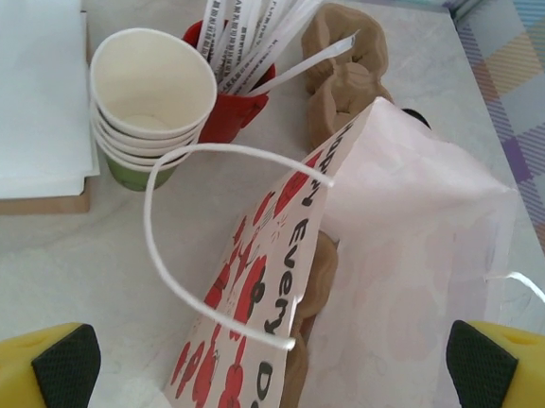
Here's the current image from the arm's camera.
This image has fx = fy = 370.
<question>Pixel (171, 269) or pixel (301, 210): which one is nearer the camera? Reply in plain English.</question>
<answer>Pixel (301, 210), by the look of it.</answer>
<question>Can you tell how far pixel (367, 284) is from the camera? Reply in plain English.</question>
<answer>It's 34.4 cm away.</answer>
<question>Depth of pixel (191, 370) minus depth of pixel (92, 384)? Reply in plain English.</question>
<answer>21.2 cm, approximately.</answer>
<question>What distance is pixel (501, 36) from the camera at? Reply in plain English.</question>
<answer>About 72.7 cm.</answer>
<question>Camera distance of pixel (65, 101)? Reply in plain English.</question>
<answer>34.4 cm.</answer>
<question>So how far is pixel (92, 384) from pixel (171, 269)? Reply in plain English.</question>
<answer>Straight line: 31.5 cm.</answer>
